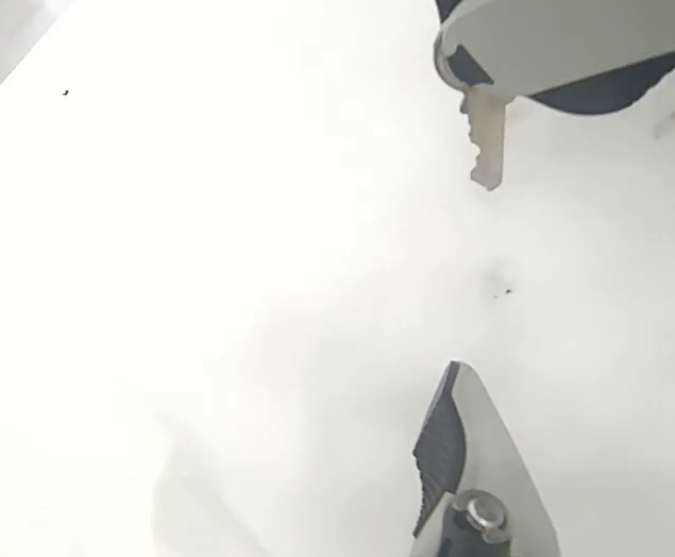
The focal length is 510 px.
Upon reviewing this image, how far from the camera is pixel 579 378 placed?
150 millimetres

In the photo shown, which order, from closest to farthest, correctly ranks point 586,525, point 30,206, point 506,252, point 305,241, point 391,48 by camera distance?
point 586,525, point 506,252, point 305,241, point 391,48, point 30,206

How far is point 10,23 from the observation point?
6.607 ft

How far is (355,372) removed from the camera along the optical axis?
167mm

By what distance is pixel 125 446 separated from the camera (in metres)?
0.180

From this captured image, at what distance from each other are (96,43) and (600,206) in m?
0.266

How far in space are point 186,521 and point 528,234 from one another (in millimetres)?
142

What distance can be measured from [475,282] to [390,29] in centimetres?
10.8

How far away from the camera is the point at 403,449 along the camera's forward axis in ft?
0.506

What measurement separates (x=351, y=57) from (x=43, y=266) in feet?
0.550

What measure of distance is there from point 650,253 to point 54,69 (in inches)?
12.07

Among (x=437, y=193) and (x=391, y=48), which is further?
(x=391, y=48)

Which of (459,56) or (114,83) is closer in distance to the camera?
(459,56)

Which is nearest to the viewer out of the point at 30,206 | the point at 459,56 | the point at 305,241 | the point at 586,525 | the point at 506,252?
the point at 459,56

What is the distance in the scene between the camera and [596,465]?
0.463ft

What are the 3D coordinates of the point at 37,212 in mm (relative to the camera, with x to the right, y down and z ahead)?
(-155, -38, 246)

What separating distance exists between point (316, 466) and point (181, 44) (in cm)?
21.2

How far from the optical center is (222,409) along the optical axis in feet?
0.573

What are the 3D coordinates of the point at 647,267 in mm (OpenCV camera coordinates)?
(80, -2, 156)

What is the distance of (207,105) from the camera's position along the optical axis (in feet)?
0.758

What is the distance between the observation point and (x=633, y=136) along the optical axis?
0.558 ft

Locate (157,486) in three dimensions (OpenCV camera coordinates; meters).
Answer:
(-0.063, 0.075, 0.170)
